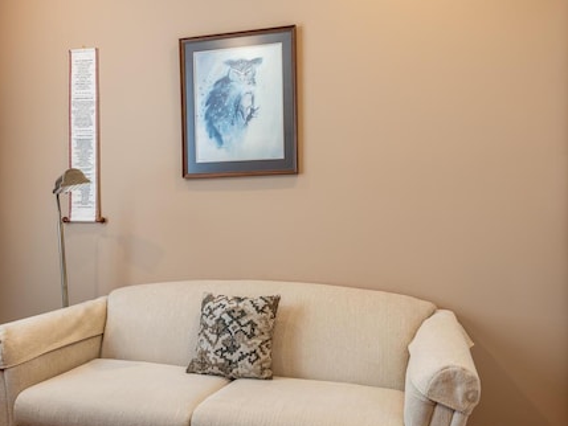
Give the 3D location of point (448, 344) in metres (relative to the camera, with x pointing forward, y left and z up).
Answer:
(1.66, -0.58, -0.47)

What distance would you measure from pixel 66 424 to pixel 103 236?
1259mm

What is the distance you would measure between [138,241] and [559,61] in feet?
7.81

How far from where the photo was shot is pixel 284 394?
1.84 metres

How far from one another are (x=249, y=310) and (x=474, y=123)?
1401mm

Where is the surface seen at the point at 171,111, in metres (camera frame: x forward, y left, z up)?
(2.74, 0.66, 0.59)

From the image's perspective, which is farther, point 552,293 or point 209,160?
point 209,160

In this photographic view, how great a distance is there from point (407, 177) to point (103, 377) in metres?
1.72

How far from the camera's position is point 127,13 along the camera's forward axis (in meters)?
2.82

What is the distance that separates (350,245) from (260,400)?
980 millimetres

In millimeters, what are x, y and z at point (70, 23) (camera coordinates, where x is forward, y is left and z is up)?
(2919, 1328, 1179)

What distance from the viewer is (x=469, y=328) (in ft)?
7.48

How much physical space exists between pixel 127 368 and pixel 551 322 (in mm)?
2010

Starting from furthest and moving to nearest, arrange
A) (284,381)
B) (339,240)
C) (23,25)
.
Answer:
(23,25) → (339,240) → (284,381)

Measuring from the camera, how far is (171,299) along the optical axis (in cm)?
245

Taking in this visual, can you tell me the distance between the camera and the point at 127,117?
281 centimetres

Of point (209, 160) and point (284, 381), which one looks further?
point (209, 160)

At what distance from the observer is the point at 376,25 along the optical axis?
95.5 inches

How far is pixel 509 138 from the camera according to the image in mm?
2253

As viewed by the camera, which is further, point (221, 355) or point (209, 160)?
point (209, 160)

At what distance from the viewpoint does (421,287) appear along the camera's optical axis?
92.5 inches

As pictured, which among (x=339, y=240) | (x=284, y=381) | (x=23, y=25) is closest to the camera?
(x=284, y=381)

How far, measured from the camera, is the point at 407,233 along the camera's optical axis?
7.78 ft
